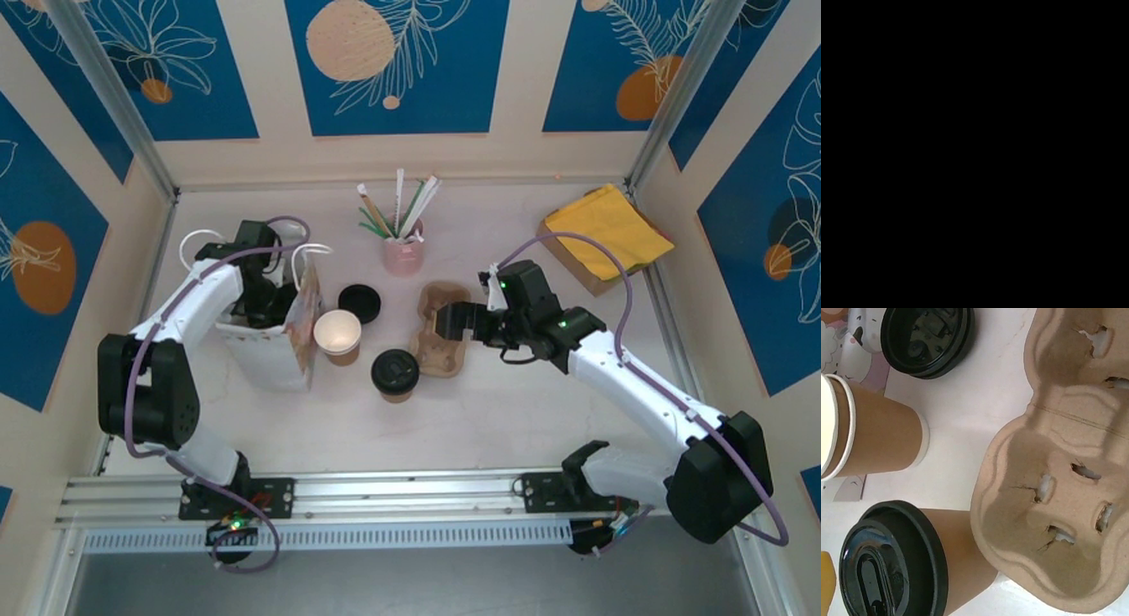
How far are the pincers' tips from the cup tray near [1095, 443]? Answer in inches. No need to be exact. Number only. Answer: 4
